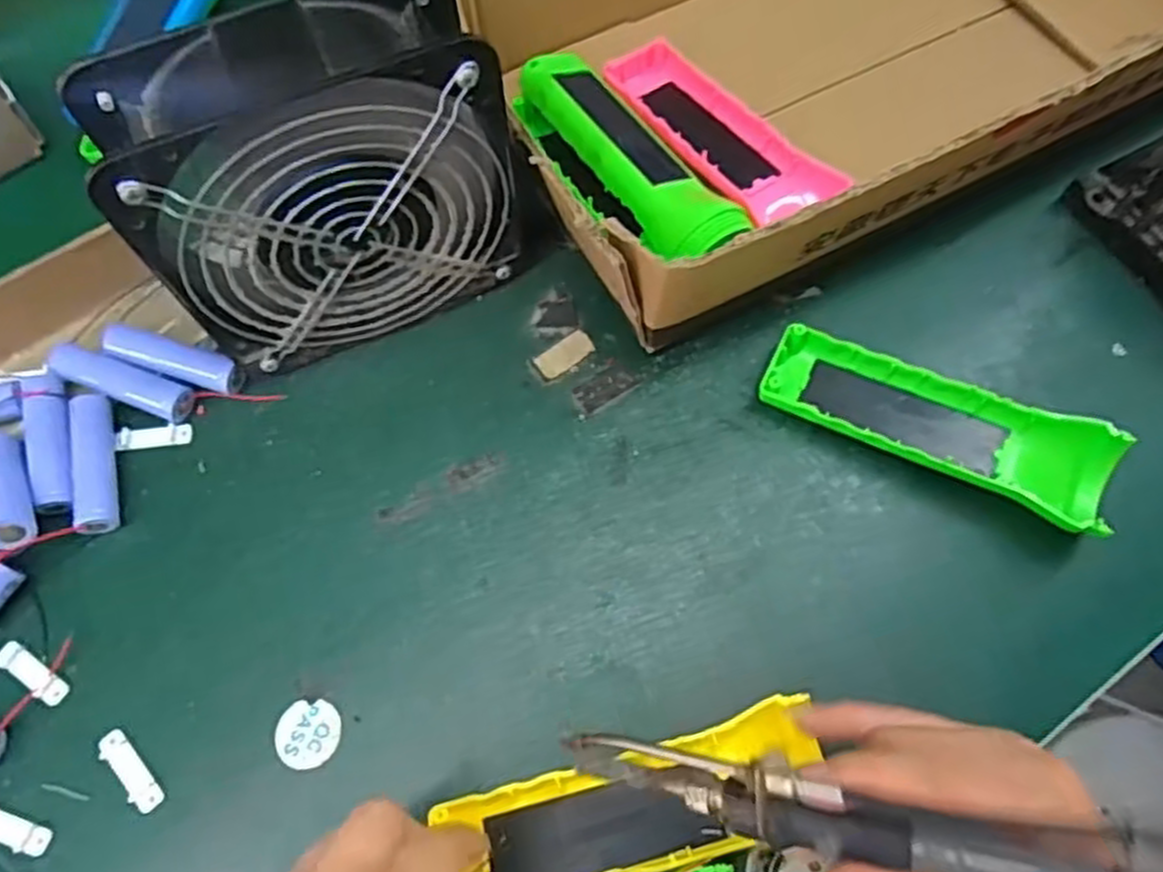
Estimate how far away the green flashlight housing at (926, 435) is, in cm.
35.9
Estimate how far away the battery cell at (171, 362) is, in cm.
38.0
